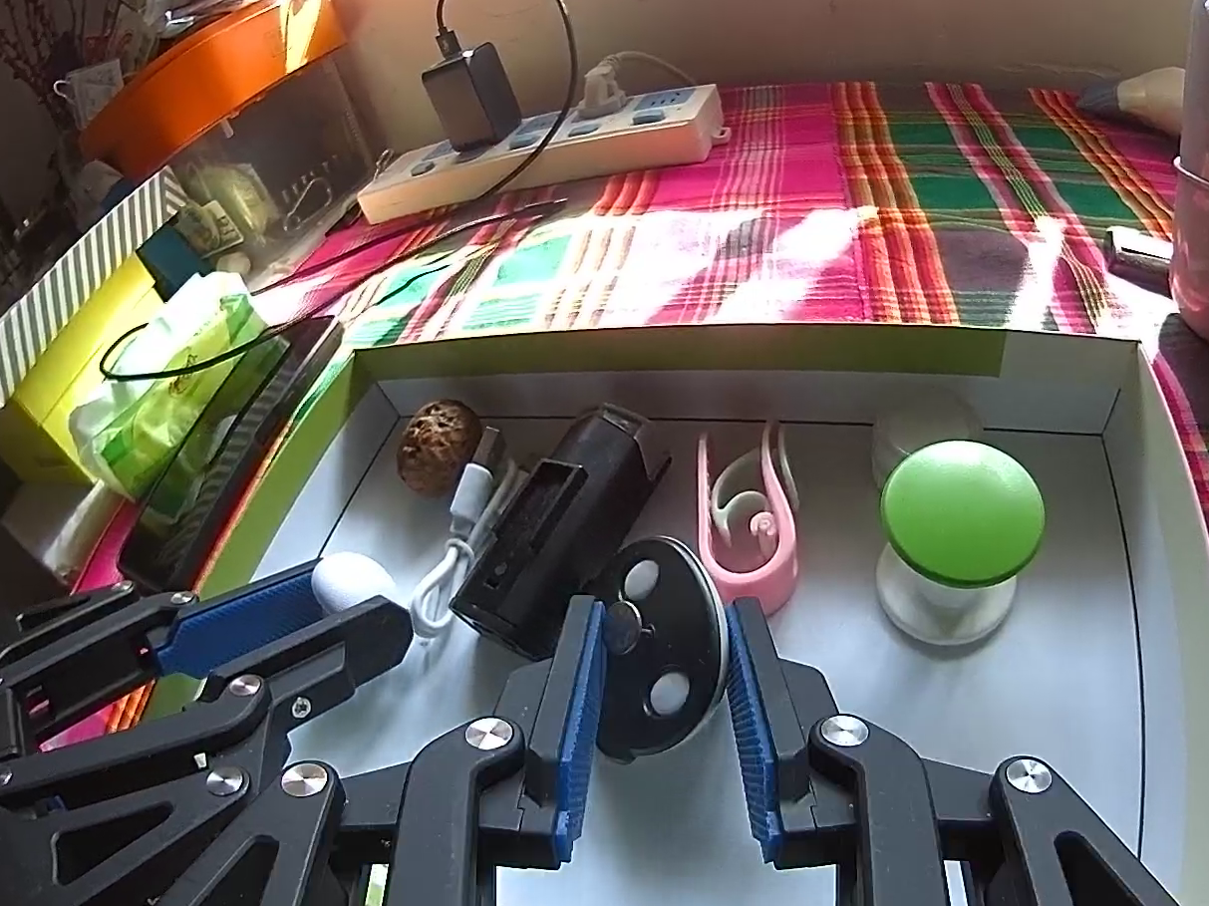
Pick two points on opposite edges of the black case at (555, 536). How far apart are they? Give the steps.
Physical size ≈ 6.6 cm
Opposite edges: (490, 638), (635, 414)
Size in pixels = sqrt((635 - 490)^2 + (638 - 414)^2) = 267 px
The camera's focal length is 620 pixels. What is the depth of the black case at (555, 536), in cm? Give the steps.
Distance from the camera = focal length * physical size / size in pixels = 620 * 6.6 / 267 = 15.3 cm
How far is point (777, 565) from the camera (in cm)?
12.5
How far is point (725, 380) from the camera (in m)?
0.162
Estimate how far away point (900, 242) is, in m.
0.217
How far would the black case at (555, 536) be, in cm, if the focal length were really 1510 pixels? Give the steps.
Distance from the camera = focal length * physical size / size in pixels = 1510 * 6.6 / 267 = 37.3 cm
